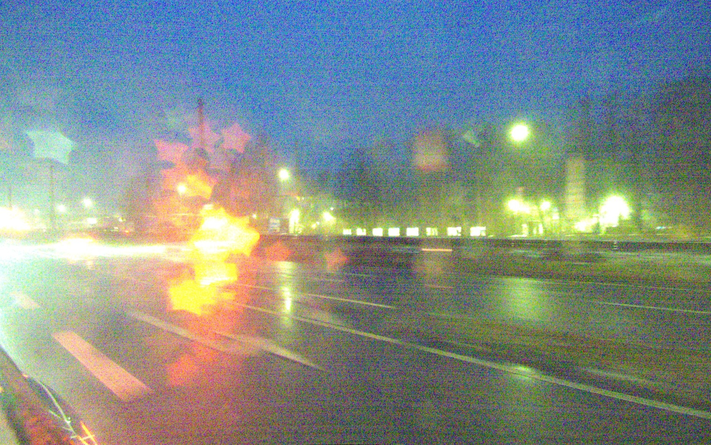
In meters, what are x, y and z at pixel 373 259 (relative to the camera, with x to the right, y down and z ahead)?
(0.97, 1.54, 15.57)

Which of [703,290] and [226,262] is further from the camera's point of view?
[226,262]

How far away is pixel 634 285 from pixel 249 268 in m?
12.9

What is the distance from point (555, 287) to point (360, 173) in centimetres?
4814

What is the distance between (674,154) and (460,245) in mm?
33028

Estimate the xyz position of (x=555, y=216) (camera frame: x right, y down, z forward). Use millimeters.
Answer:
(21478, -509, 38654)

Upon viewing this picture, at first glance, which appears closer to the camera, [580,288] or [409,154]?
[580,288]

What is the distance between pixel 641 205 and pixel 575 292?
137ft

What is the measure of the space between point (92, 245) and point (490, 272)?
3157 centimetres

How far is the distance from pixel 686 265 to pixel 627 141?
150 feet

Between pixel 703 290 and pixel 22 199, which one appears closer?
pixel 703 290

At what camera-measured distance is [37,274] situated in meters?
14.2

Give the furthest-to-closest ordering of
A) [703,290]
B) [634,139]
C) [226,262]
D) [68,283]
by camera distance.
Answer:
1. [634,139]
2. [226,262]
3. [68,283]
4. [703,290]

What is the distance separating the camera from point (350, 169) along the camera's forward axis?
5642cm

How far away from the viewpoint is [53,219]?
205ft

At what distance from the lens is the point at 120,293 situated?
9361mm

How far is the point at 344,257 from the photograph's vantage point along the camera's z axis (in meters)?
16.5

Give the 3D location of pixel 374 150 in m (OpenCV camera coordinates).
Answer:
(3.45, -9.62, 51.89)

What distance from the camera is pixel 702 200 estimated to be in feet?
111

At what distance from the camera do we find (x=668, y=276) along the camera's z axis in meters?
9.44

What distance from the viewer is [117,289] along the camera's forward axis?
10152 mm

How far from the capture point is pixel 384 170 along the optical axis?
57402 mm

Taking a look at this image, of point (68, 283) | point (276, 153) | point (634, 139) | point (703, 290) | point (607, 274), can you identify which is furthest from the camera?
point (276, 153)
